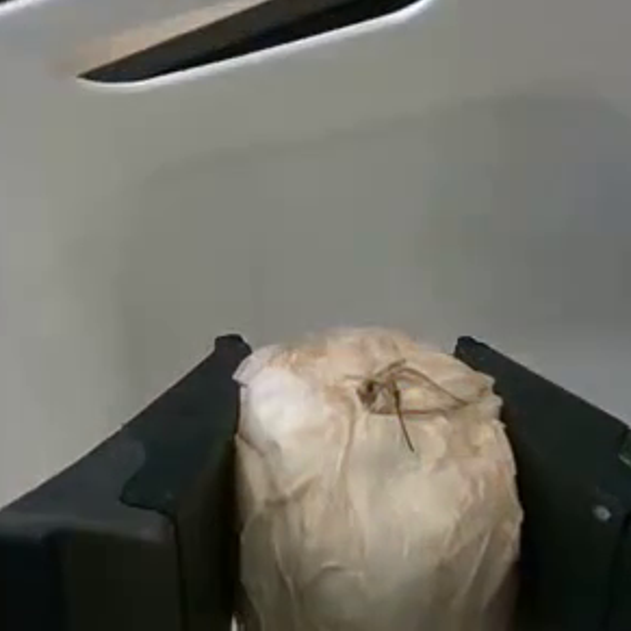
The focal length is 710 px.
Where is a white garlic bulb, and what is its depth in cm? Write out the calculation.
Location: (378, 504)
Edges: (237, 480), (514, 480)
Size in the image = 514 - 237 = 277 px
Actual size ≈ 2.9 cm
Depth = focal length × actual size / size in the image = 710 × 2.9 / 277 = 7.4 cm
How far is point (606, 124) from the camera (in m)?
0.14
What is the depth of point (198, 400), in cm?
8.3
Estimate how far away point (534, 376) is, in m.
0.09
